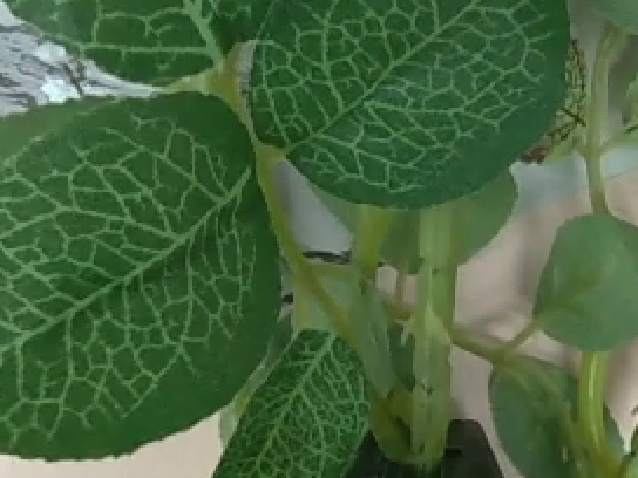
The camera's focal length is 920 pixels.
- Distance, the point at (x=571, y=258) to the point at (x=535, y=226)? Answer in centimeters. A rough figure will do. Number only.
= 1
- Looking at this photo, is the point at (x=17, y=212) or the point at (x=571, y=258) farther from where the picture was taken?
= point at (x=571, y=258)
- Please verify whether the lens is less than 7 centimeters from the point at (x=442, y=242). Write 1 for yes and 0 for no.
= 0
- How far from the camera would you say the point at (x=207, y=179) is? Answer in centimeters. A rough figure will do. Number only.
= 9
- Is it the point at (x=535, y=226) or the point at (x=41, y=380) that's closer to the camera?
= point at (x=41, y=380)
